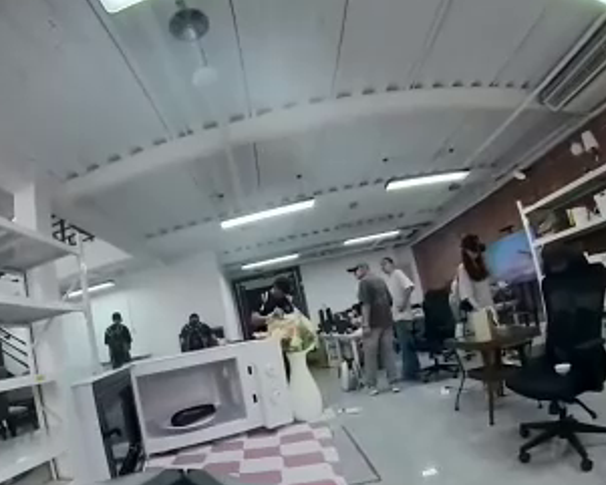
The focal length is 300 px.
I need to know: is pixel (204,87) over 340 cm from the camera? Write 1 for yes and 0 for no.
0
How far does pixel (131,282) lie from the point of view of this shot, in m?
4.496
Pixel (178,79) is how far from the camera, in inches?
82.2
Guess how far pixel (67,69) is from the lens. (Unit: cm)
155.1
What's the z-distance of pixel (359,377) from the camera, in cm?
413.2
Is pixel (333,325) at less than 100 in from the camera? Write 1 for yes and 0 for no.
0
